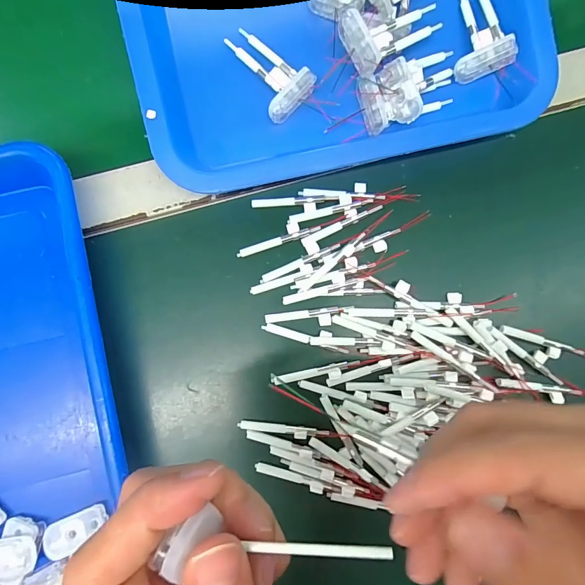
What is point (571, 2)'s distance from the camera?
0.82 metres

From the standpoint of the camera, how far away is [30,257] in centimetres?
26.3

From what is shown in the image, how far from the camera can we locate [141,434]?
0.26 m

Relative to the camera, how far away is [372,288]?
0.26 meters

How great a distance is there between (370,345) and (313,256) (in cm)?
7.1

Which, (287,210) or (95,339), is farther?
(287,210)

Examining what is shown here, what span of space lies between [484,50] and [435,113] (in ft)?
0.15

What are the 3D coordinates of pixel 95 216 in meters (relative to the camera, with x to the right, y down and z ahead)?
(-0.137, -0.053, 0.271)

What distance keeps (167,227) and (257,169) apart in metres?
0.07

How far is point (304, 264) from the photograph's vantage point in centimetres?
26.3

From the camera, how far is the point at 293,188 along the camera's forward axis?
0.888 ft

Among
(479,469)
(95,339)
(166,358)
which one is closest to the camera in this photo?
(479,469)

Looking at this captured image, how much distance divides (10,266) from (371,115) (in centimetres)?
26.2

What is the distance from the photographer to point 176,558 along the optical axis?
10.3 cm

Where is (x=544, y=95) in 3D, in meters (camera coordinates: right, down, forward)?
(0.160, -0.125, 0.248)

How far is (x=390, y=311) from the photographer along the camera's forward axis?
25.6 cm

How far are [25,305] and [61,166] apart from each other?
0.10 metres

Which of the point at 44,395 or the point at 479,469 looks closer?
the point at 479,469

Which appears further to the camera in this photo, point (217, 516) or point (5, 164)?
point (5, 164)

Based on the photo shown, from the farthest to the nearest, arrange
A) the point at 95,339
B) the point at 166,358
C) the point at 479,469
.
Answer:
the point at 166,358, the point at 95,339, the point at 479,469

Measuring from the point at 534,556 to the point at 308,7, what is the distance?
318mm

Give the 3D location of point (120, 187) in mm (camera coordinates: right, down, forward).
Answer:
(-120, -73, 271)

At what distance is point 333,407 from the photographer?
25.6 cm
